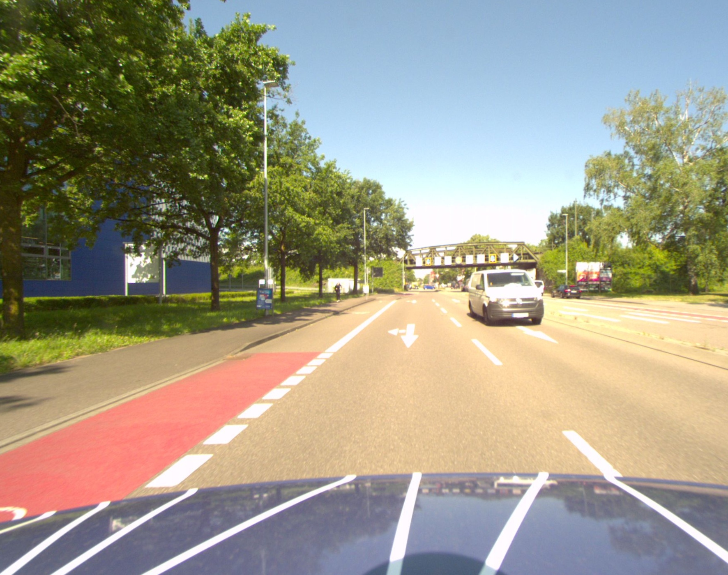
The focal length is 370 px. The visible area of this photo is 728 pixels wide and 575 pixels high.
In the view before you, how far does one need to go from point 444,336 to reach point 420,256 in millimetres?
62865

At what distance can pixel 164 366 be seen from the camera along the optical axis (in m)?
8.34

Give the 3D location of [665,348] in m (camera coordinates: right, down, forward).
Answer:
(6.10, 1.24, 6.73)

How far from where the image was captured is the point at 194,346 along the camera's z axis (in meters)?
10.3

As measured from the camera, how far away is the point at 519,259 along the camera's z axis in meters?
58.8

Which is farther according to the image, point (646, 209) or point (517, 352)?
point (646, 209)

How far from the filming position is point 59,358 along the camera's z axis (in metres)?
8.43

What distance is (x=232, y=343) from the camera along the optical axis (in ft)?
35.1

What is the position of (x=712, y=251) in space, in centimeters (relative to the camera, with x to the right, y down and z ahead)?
(2808, -285, 2625)

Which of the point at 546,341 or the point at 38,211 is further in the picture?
the point at 38,211

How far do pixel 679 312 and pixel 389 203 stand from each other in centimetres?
3643

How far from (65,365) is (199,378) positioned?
8.92ft

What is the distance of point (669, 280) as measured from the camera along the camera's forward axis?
1533 inches

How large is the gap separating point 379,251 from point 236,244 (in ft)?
84.1

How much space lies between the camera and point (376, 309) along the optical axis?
2335 cm

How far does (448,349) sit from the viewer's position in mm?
8830

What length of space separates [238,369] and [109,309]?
16637 millimetres

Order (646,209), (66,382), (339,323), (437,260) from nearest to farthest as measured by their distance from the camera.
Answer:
1. (66,382)
2. (339,323)
3. (646,209)
4. (437,260)

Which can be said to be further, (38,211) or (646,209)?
(646,209)

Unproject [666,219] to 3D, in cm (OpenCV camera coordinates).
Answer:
(2433, -542, 2672)

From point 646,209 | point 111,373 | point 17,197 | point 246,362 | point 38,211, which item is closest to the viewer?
point 111,373

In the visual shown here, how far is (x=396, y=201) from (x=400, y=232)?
5.13 metres

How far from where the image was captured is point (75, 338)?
40.9 feet
